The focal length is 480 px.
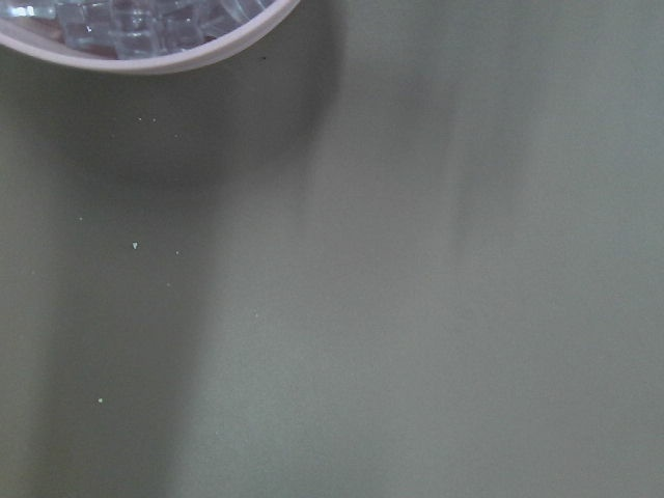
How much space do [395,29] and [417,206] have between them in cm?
10.4

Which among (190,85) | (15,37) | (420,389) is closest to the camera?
(15,37)

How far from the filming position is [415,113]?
0.935ft

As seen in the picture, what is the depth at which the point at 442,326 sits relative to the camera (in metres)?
0.300

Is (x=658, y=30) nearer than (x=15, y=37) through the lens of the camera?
No

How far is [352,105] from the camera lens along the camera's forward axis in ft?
0.929

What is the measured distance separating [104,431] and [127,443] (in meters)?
0.016

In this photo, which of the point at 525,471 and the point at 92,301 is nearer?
the point at 92,301

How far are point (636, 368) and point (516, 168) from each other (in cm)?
15.3

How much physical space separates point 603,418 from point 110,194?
0.341 meters

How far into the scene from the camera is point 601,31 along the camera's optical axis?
0.283m

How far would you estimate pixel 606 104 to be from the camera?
0.288 meters

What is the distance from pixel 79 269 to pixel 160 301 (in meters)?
0.052

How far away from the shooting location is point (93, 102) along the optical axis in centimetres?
27.7

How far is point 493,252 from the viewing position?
296mm

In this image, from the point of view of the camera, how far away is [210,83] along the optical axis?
27.9cm

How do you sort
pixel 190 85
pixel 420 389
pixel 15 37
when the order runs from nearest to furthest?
1. pixel 15 37
2. pixel 190 85
3. pixel 420 389

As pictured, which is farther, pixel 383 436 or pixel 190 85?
pixel 383 436

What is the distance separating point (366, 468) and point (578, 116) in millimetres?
256

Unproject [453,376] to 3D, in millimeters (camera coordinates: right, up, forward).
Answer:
(77, -82, 304)

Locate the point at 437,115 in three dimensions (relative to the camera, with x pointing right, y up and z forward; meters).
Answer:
(0.063, 0.079, 0.286)

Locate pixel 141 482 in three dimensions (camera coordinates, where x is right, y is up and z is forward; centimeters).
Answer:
(-12.2, -15.1, 30.5)

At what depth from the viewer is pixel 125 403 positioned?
29.9 centimetres
